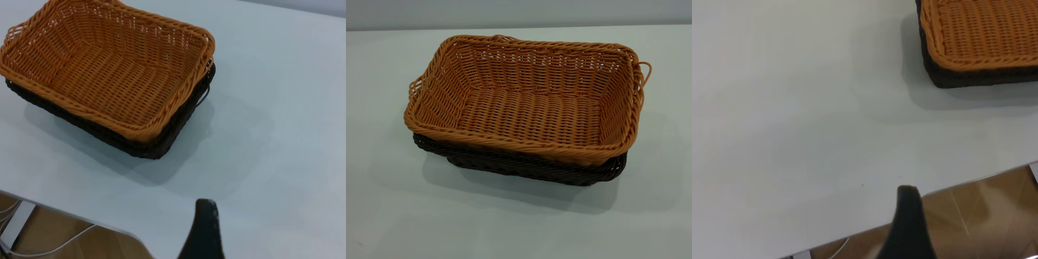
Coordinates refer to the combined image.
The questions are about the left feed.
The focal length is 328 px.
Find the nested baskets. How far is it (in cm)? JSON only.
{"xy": [107, 75], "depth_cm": 57.2}
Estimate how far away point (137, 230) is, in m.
0.476
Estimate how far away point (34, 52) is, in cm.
54.6
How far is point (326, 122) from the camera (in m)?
0.553
